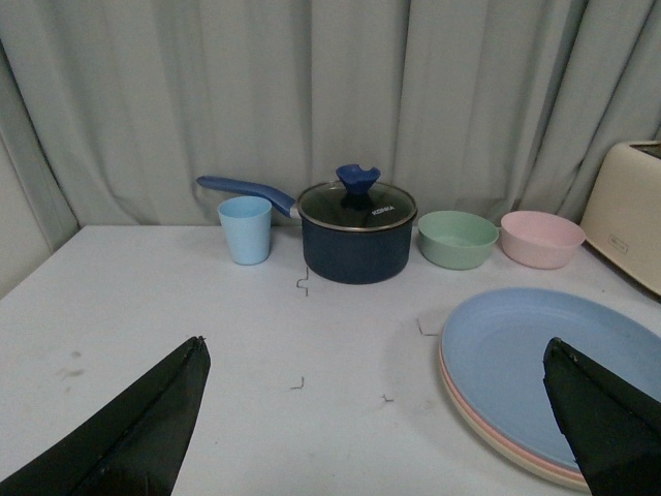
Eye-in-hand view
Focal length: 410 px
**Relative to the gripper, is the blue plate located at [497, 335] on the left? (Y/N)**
N

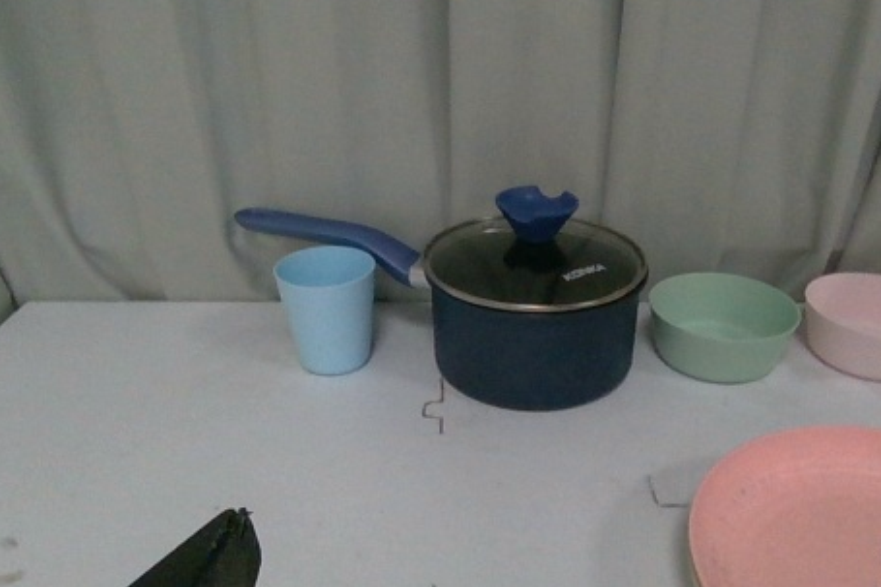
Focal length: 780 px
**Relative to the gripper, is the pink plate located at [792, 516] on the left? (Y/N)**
N

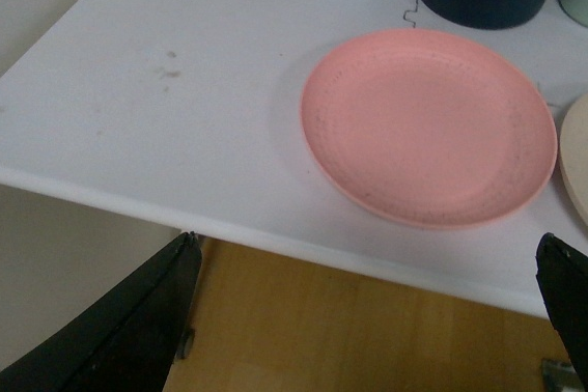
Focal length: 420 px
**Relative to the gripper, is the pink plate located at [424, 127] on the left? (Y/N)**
N

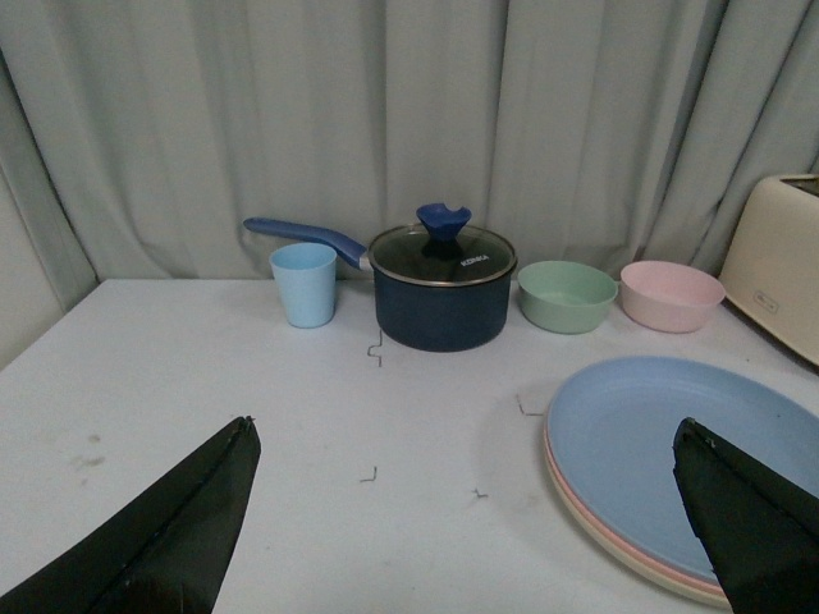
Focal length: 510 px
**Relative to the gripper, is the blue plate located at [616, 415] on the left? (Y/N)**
N

